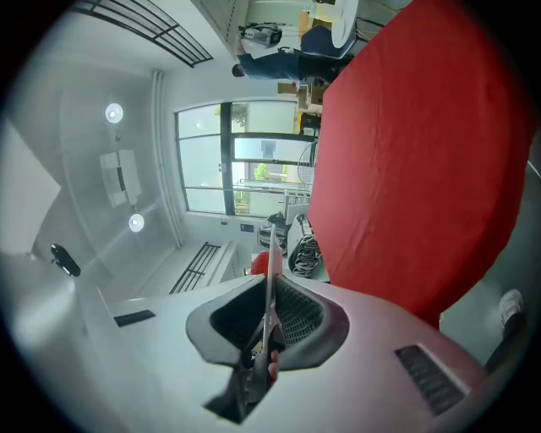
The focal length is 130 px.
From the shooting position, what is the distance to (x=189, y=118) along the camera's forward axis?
291.7 cm

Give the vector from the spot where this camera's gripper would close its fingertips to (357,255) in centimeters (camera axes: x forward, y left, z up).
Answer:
(14.6, -20.4, -4.2)

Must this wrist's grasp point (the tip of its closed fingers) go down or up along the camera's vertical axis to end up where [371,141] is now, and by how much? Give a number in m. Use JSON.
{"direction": "up", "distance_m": 0.210}

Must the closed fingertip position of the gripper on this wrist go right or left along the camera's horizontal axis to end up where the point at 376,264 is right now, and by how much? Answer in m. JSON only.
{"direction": "right", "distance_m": 0.201}

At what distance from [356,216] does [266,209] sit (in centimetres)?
375.6

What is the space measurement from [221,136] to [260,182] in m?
1.719

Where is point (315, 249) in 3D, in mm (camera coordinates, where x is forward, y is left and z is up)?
(2284, -837, -673)

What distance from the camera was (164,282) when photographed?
281.5 cm

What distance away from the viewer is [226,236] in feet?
13.863

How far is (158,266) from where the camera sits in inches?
128.28

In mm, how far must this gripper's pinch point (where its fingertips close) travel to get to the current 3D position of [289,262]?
3020

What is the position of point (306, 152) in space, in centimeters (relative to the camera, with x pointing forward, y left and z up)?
(316.8, -94.4, 164.9)

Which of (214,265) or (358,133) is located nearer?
(358,133)

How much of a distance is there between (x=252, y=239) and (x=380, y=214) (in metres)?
4.171

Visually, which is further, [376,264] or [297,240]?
[297,240]

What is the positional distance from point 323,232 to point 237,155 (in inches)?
140.26

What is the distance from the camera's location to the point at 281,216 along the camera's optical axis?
3.544 metres

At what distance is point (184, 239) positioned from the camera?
440.1cm

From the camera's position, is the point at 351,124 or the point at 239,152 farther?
the point at 239,152

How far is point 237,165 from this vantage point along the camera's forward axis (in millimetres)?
3560

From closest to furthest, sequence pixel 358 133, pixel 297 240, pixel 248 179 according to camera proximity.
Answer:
1. pixel 358 133
2. pixel 297 240
3. pixel 248 179

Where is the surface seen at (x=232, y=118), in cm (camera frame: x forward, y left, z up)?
(292.2, 106.3, 259.2)

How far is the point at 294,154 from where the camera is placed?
3.214m

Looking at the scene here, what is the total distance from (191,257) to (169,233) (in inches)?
51.94

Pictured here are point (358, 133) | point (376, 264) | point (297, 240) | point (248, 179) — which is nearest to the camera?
point (376, 264)

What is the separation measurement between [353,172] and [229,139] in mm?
3694

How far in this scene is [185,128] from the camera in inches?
120.38
